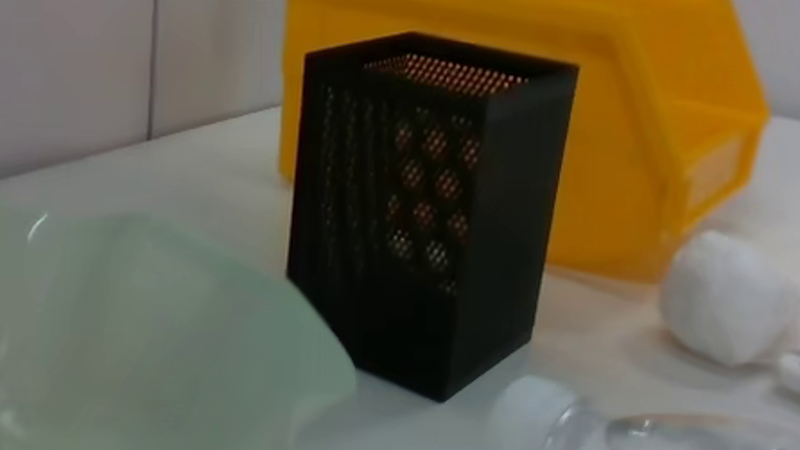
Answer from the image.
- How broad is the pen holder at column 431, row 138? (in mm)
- 96 mm
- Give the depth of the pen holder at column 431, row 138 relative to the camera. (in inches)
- 14.0 in
